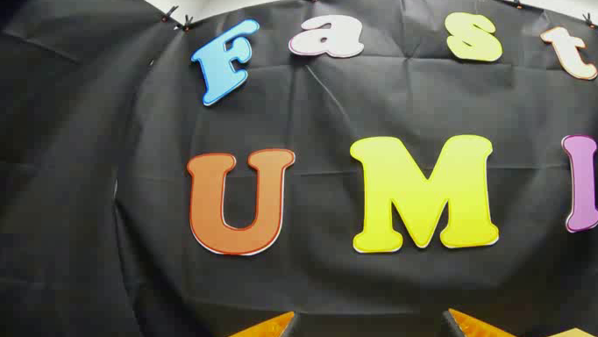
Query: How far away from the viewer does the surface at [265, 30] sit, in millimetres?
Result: 859 mm.
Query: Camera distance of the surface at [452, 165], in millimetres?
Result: 616 mm.
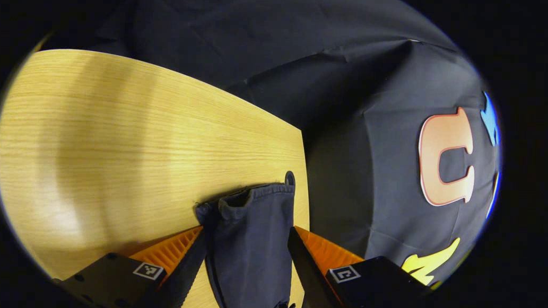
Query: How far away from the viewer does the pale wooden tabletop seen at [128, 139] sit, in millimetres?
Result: 91 mm.
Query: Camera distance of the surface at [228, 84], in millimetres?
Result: 444 mm.
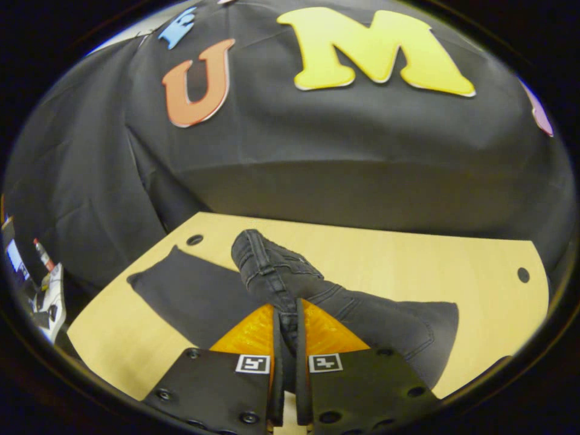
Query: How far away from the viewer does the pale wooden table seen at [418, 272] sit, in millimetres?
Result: 286 mm.
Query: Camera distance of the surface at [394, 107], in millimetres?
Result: 254 mm.
